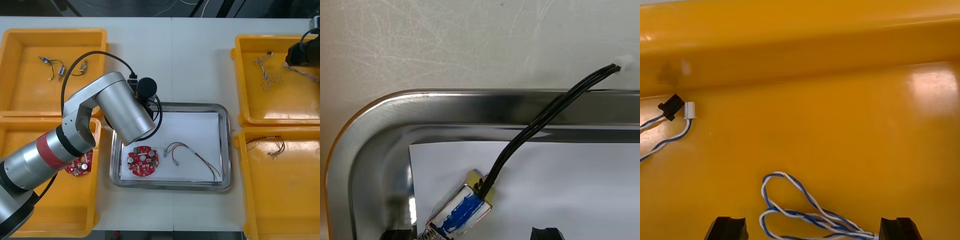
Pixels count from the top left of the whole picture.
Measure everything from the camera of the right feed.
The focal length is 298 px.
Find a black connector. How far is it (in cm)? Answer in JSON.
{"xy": [671, 108], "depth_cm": 13.9}
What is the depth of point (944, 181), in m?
0.151
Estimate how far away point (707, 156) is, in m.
0.145
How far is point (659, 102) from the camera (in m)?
0.144
